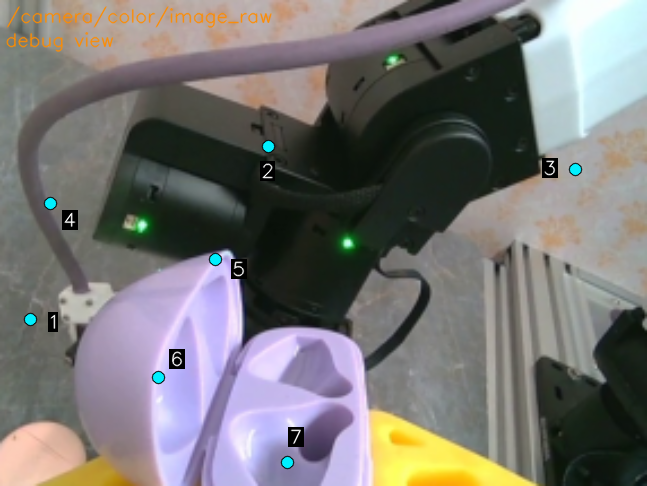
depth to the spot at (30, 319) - 355 millimetres.
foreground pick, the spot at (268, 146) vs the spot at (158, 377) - The spot at (158, 377).
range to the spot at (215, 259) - 82 millimetres.
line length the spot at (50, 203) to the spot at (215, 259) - 431 millimetres.
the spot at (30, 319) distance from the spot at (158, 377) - 356 millimetres.
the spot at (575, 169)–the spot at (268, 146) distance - 551 millimetres.
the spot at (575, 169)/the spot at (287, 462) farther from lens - The spot at (575, 169).
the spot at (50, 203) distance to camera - 448 millimetres.
